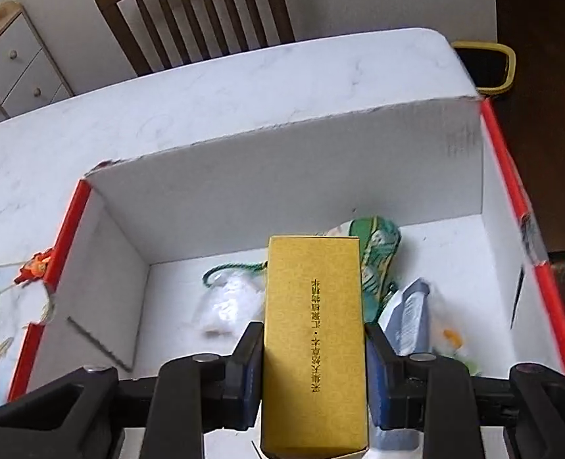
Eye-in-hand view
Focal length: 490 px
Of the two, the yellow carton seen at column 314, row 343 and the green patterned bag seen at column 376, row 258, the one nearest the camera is the yellow carton.
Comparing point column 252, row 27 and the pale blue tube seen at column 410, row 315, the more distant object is point column 252, row 27.
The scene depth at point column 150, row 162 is 32.6 centimeters.
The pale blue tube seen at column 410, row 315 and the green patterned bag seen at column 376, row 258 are 6.9 centimeters apart.
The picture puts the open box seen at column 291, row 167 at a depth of 32.5 centimeters.
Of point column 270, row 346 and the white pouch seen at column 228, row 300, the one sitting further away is the white pouch seen at column 228, row 300.
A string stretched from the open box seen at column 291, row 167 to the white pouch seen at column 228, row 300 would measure 10.2 centimeters.
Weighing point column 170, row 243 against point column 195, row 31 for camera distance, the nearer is point column 170, row 243.
